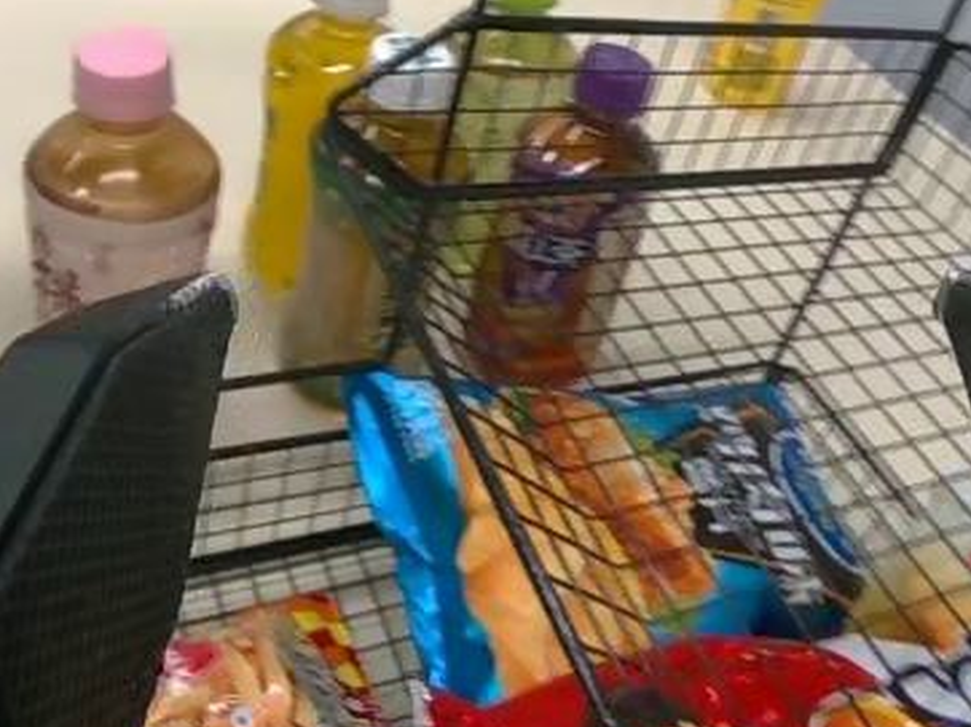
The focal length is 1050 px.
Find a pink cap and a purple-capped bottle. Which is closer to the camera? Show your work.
Pink cap: pixel (124, 84), depth ≈ 30.7 cm
Purple-capped bottle: pixel (553, 264), depth ≈ 38.3 cm
Compare the depths: 30.7 < 38.3
Closer: pink cap
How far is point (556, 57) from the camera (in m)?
0.430
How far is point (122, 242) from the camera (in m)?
0.316
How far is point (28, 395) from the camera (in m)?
0.070
